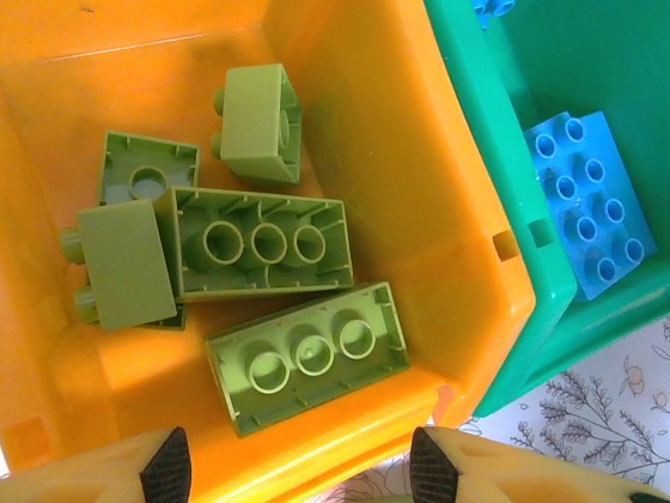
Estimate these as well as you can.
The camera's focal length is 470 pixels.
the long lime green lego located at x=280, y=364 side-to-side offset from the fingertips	5 mm left
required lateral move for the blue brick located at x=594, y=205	right
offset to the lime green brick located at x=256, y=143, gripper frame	13 mm left, then 46 mm up, then 83 mm forward
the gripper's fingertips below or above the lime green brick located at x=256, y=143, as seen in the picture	below
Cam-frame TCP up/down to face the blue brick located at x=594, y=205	up
